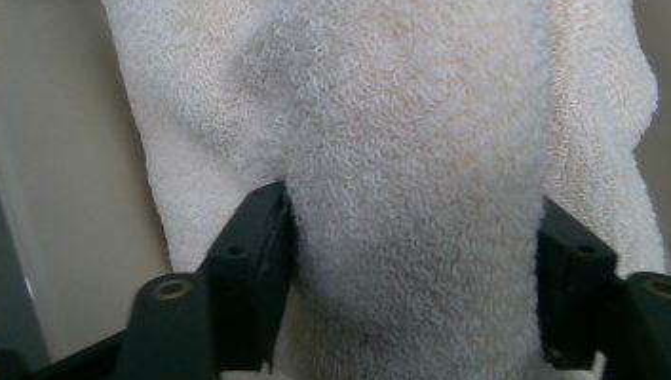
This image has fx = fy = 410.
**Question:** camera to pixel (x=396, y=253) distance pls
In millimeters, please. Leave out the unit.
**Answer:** 81

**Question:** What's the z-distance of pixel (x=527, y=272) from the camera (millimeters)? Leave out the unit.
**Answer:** 80

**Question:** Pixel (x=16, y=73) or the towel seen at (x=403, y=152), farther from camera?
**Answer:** pixel (x=16, y=73)

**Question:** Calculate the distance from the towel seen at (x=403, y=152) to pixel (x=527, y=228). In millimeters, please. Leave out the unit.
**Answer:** 29

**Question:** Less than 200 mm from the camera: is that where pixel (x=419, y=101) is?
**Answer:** Yes

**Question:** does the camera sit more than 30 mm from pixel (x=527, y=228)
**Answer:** Yes

